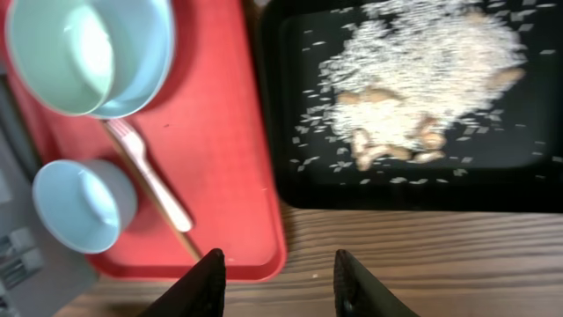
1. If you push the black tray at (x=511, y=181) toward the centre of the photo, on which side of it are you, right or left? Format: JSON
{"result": "right"}
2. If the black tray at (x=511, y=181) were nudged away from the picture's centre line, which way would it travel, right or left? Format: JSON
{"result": "right"}
